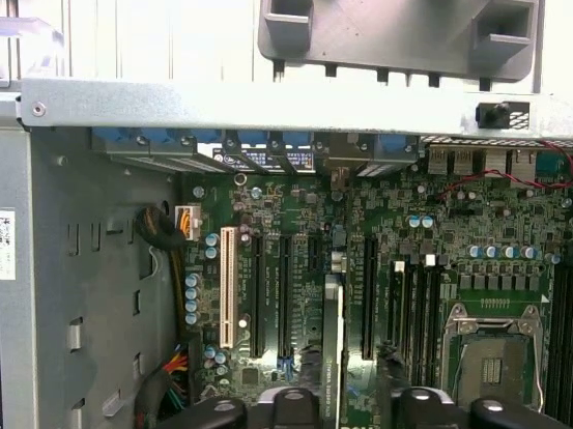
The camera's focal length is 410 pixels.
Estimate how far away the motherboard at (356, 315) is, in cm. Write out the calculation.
Physical size ≈ 27.5 cm
Opposite edges: (188, 330), (554, 298)
Size in pixels = √((554 - 188)² + (330 - 298)²) = 367 px
Depth = focal length · physical size / size in pixels = 410 · 27.5 / 367 = 30.7 cm
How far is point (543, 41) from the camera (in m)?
0.312
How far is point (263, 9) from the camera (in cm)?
26.6
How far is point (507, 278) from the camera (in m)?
0.297
